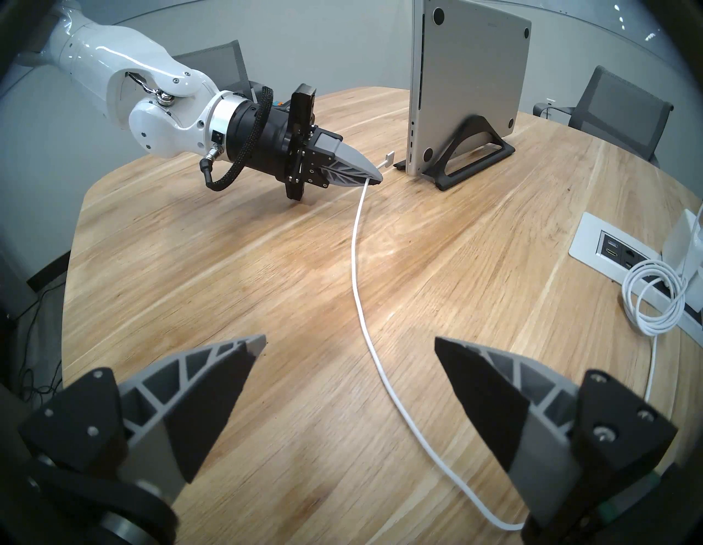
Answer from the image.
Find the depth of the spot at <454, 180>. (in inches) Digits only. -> 14.4
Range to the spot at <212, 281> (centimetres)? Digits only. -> 26.4
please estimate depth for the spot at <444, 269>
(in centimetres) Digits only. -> 26.2
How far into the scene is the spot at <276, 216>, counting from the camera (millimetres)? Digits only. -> 339
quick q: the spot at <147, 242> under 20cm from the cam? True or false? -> False.
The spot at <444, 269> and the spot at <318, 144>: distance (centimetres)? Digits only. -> 18.4
